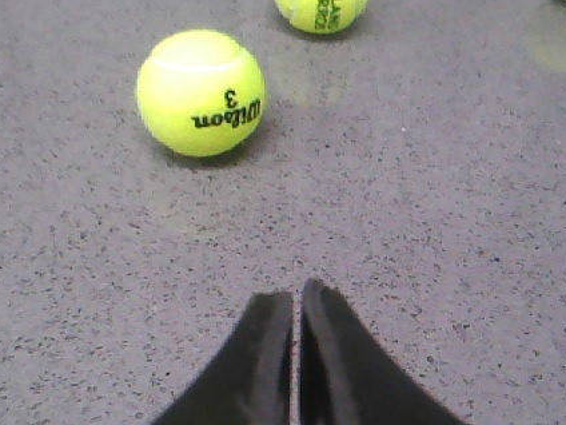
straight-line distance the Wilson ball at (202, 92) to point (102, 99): 109 millimeters
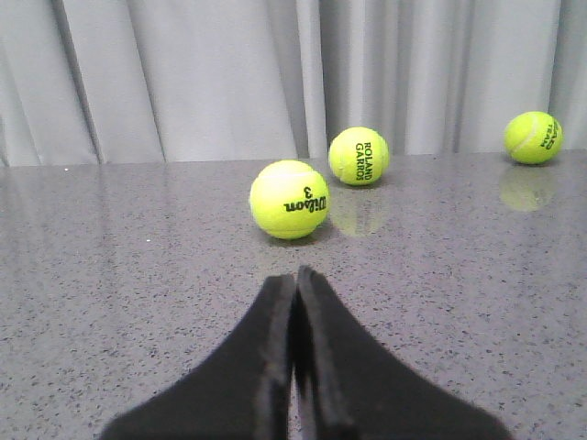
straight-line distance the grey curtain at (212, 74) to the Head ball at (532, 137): 419 millimeters
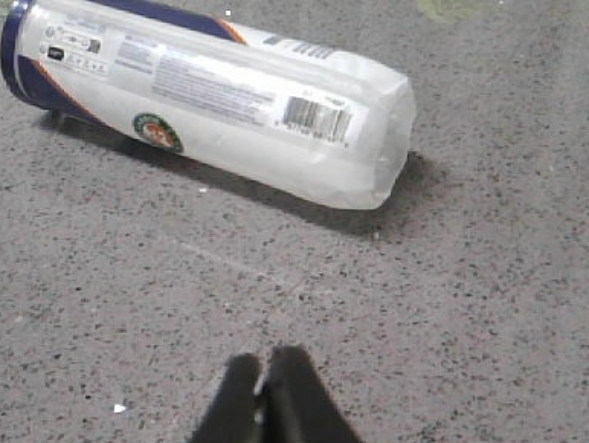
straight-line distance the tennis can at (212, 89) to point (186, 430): 159 millimeters
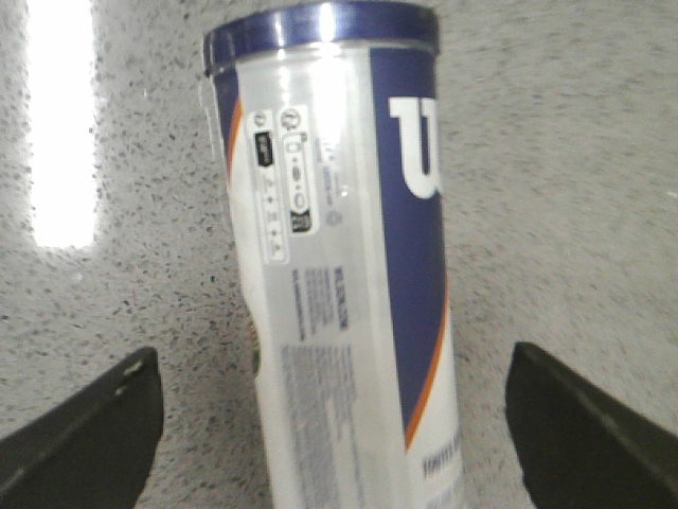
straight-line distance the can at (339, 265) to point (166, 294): 128 millimeters
